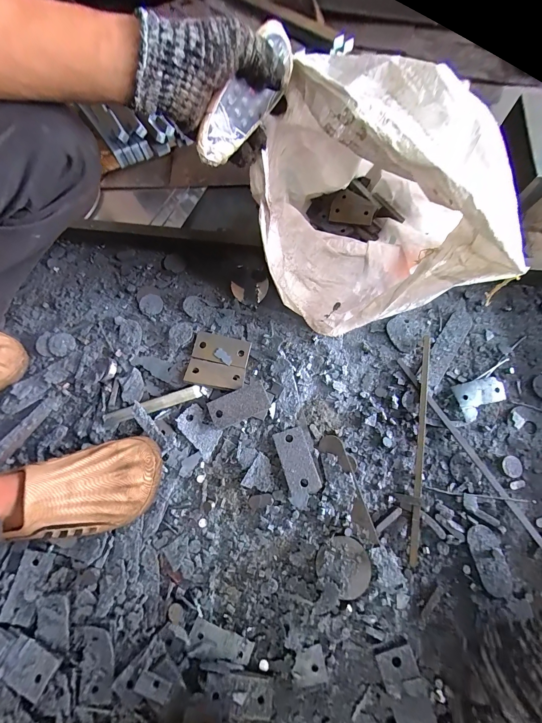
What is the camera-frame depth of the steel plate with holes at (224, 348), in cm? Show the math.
Opposite edges: (194, 343), (248, 357)
Physical size across the view ~ 10.1 cm
Size in the image = sqrt((248 - 194)**2 + (357 - 343)**2) = 56 px
Focal length ~ 310 px
Distance = focal length * physical size / size in the image = 310 * 10.1 / 56 = 55.9 cm
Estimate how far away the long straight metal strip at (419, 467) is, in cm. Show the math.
Opposite edges: (427, 336), (412, 568)
Physical size across the view ~ 37.5 cm
Size in the image = sqrt((427 - 412)**2 + (568 - 336)**2) = 232 px
Distance = focal length * physical size / size in the image = 310 * 37.5 / 232 = 50.1 cm
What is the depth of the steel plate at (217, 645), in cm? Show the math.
Opposite edges: (188, 635), (251, 656)
Physical size across the view ~ 8.9 cm
Size in the image = sqrt((251 - 188)**2 + (656 - 635)**2) = 66 px
Distance = focal length * physical size / size in the image = 310 * 8.9 / 66 = 41.8 cm
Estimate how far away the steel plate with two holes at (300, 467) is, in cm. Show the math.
Opposite edges: (284, 430), (306, 507)
Physical size across the view ~ 12.7 cm
Size in the image = sqrt((306 - 284)**2 + (507 - 430)**2) = 80 px
Distance = focal length * physical size / size in the image = 310 * 12.7 / 80 = 49.2 cm
